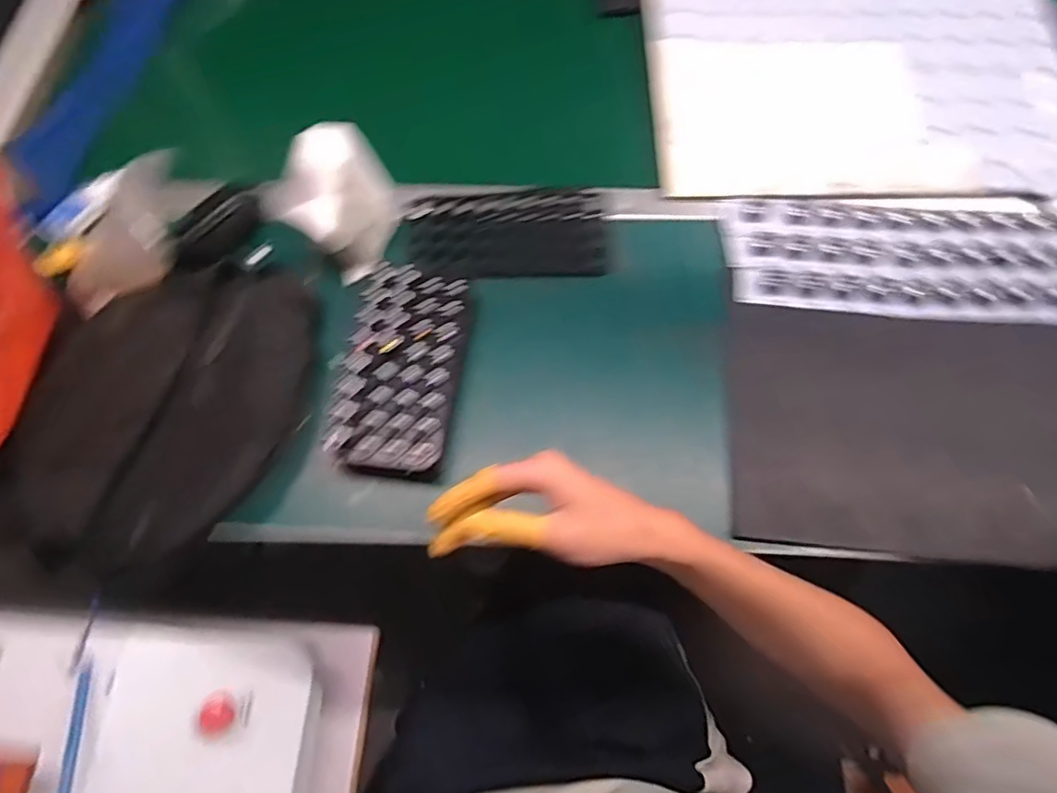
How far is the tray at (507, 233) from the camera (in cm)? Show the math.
Edges: (408, 234), (608, 230)
Actual size ≈ 21.4 cm
Apparent size = √((608 − 408)² + (234 − 230)²) = 200 px
Focal length ≈ 600 px
Distance = focal length × actual size / apparent size = 600 × 21.4 / 200 = 64.2 cm
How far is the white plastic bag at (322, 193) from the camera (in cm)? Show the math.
Edges: (289, 146), (392, 236)
Actual size ≈ 13.4 cm
Apparent size = √((392 − 289)² + (236 − 146)²) = 137 px
Distance = focal length × actual size / apparent size = 600 × 13.4 / 137 = 58.7 cm
